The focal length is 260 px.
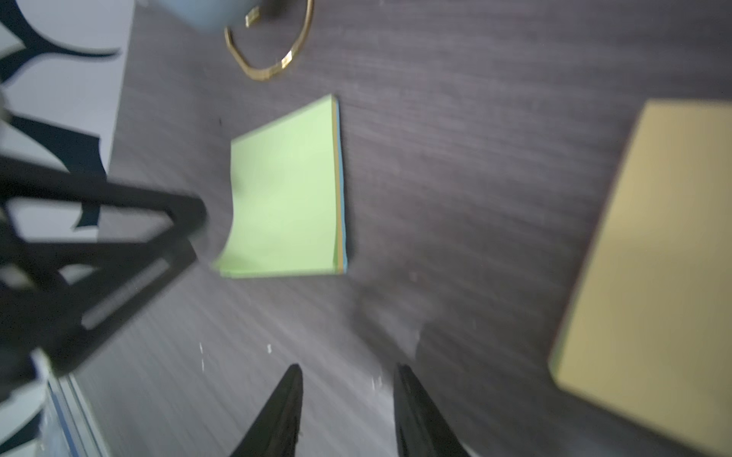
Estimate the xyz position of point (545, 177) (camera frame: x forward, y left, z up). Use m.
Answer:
(0.084, -0.063, 0.016)

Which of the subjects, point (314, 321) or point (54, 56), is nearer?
point (314, 321)

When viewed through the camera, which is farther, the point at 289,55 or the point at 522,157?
the point at 289,55

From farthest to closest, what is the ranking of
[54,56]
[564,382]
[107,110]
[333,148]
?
[107,110] → [54,56] → [333,148] → [564,382]

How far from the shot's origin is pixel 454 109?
98 mm

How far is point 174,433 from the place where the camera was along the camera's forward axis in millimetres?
195

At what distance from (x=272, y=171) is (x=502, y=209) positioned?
0.376 ft

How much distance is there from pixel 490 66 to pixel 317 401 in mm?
155

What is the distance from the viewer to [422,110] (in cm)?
10.4

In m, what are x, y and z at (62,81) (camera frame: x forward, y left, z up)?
(0.274, 0.311, 0.150)

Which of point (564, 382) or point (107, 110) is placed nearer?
point (564, 382)

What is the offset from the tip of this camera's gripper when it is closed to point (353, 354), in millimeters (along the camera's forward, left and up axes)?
(23, 0, -3)

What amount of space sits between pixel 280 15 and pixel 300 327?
0.533ft

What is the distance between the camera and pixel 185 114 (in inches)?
7.68

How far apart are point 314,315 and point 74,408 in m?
0.396

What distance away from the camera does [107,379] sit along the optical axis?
26.4 cm

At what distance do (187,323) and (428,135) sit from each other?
200 mm

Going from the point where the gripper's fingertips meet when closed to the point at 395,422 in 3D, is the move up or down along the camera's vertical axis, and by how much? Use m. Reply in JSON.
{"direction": "down", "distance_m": 0.018}

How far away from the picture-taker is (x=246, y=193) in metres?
0.155

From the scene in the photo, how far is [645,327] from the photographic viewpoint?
0.215ft

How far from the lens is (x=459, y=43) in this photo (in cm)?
9.8

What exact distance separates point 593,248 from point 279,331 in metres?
0.138

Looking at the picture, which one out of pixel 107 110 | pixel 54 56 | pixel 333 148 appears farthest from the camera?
pixel 107 110

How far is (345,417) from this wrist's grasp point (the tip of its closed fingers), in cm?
4.0

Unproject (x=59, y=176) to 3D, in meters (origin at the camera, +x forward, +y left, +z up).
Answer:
(0.087, 0.099, 0.017)

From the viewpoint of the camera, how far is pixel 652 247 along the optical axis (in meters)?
0.066

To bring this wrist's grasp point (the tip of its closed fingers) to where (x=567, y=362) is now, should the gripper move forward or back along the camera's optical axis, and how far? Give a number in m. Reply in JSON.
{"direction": "back", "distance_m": 0.024}
